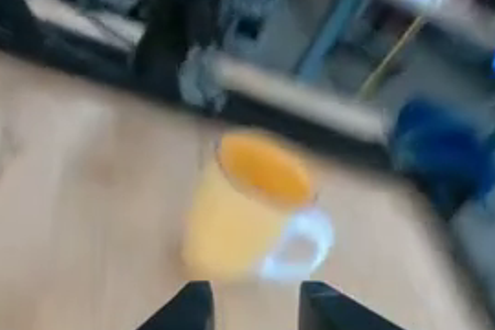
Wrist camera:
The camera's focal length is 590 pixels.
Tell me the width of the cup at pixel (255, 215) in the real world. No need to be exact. 4 in.
